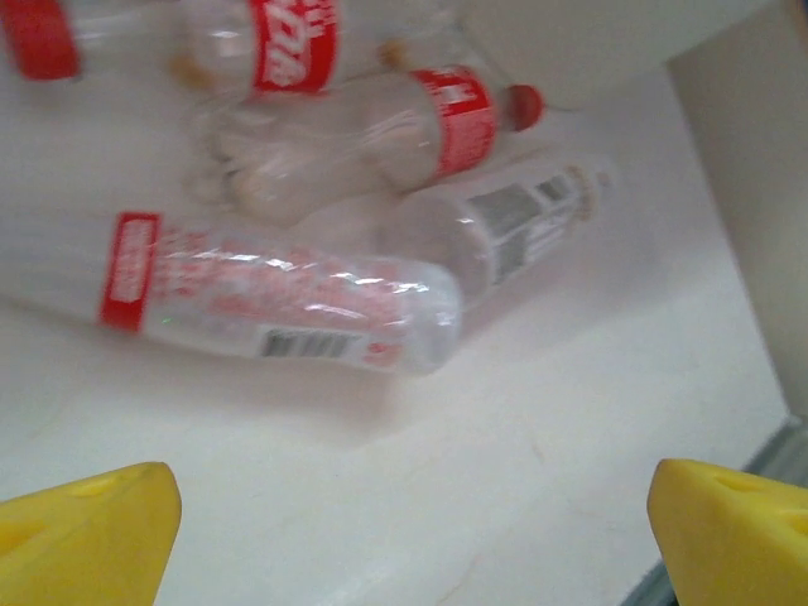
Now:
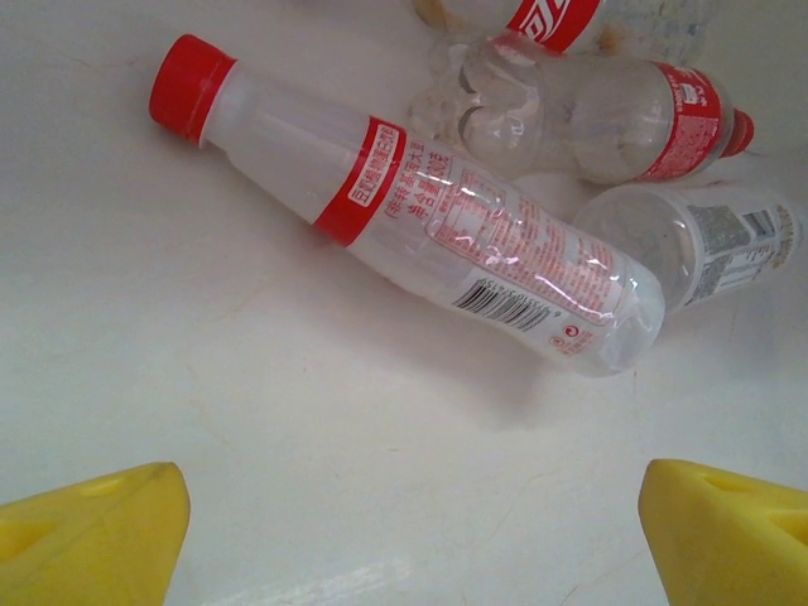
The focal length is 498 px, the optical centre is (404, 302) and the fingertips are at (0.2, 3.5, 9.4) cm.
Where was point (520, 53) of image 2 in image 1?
[259, 113]
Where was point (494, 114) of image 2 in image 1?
[249, 174]
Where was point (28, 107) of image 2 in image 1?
out of view
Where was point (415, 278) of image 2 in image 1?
[218, 343]
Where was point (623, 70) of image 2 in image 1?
[384, 89]
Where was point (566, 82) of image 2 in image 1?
[327, 118]
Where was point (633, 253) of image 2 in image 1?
[433, 253]
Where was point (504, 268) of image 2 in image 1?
[289, 314]
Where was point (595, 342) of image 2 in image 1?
[404, 350]
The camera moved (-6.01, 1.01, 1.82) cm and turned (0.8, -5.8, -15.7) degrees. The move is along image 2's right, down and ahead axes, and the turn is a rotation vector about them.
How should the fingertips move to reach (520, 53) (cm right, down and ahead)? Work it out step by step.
Match in image 1: (259, 113)
Lens distortion: small
With the camera's turn undone = (259, 113) rotated by (-0.8, 5.8, 15.7) degrees = (366, 100)
Parallax in x = 366 - 520 = -154 px
Pixels from centre = 366 - 404 = -38 px
Depth = (focal length · move right - pixels from centre · move ahead) / parallax = (498 · (-6.01) - (-38) · 1.82) / (-154) = (-2992.98 - (-69.16)) / (-154) = -2923.82 / (-154) = 19.0 cm
Right of the camera = (x - centre x) · depth / focal length = (520 - 404) · 19.0 / 498 = 4.4 cm
Down from the camera = (y - centre y) · depth / focal length = (53 - 302) · 19.0 / 498 = -9.5 cm
From the fingertips = (right, down, depth) - fingertips = (4.4, -9.5, 19.0) - (0.2, 3.5, 9.4) = (4.2, -13.0, 9.6) cm
Would the fingertips close on that exact spot? no
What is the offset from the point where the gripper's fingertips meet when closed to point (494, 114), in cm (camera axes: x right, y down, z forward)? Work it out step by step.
Match in image 1: (249, 174)
Lens distortion: small
With the camera's turn undone = (249, 174) rotated by (-0.8, 5.8, 15.7) degrees = (341, 155)
Parallax in x = 341 - 494 = -153 px
Pixels from centre = 341 - 404 = -63 px
Depth = (focal length · move right - pixels from centre · move ahead) / parallax = (498 · (-6.01) - (-63) · 1.82) / (-153) = (-2992.98 - (-114.66)) / (-153) = -2878.32 / (-153) = 18.8 cm
Right of the camera = (x - centre x) · depth / focal length = (494 - 404) · 18.8 / 498 = 3.4 cm
Down from the camera = (y - centre y) · depth / focal length = (114 - 302) · 18.8 / 498 = -7.1 cm
From the fingertips = (right, down, depth) - fingertips = (3.4, -7.1, 18.8) - (0.2, 3.5, 9.4) = (3.2, -10.6, 9.4) cm
Would the fingertips close on that exact spot? no
